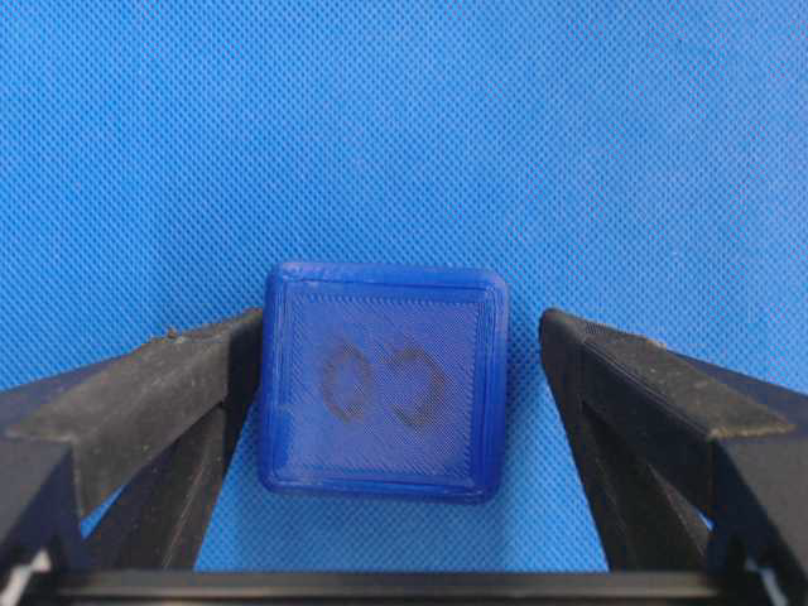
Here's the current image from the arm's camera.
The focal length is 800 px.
How about the blue block, does it exceed 7 cm across? Yes or no?

No

What distance is the blue block from the camera at?

It's 14.2 cm away.

